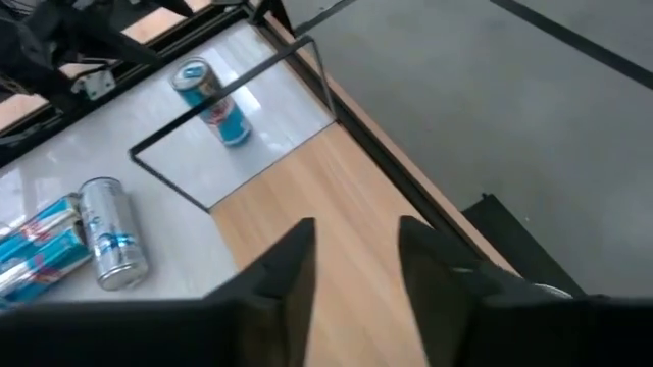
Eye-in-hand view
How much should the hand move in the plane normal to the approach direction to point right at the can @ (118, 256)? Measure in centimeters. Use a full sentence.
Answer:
In the end effector's frame, pointing the fingers straight at the can @ (118, 256) calls for a shift of 26.6cm to the left and 17.3cm down.
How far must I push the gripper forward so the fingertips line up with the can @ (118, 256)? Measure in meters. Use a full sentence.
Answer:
The axial distance from the jaws to the can @ (118, 256) is 0.253m.
